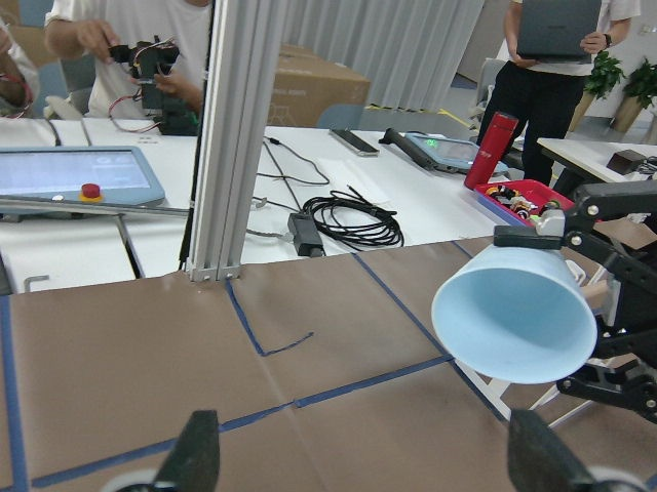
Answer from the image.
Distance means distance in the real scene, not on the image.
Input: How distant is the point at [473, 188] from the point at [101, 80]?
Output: 1.105 meters.
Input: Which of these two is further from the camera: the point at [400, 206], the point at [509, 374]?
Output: The point at [400, 206].
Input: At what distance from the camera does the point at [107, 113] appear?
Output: 1.310 meters.
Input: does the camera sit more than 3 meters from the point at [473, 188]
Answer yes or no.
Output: No.
